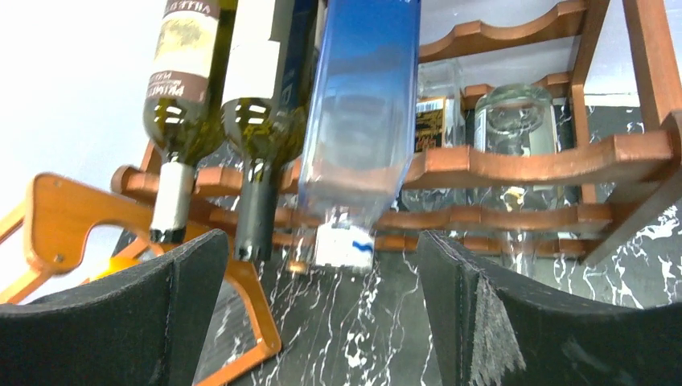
Input: With the bottle seen at (181, 114) as reference, answer right or left: where is the wine rack seen at (630, 160) in the image?
Output: right
Input: relative to the camera, is the bottle seen at (181, 114) farther or closer than the wine rack seen at (630, 160)?
Output: farther
